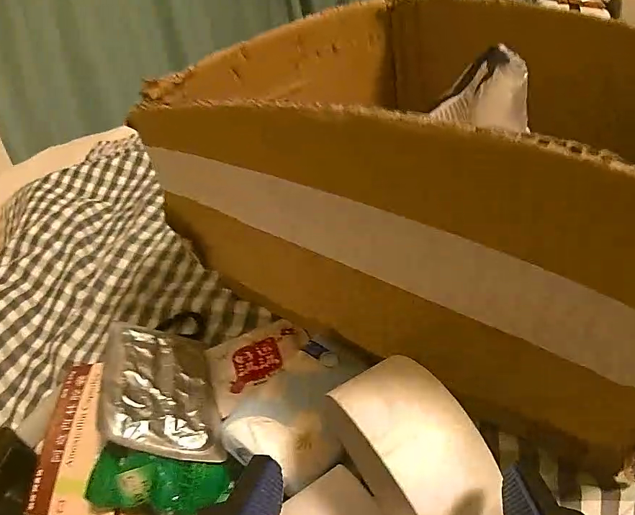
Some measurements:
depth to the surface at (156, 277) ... 14 inches
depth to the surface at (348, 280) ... 7 inches
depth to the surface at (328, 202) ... 6 inches
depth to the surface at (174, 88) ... 9 inches
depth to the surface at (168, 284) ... 14 inches
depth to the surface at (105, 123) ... 46 inches
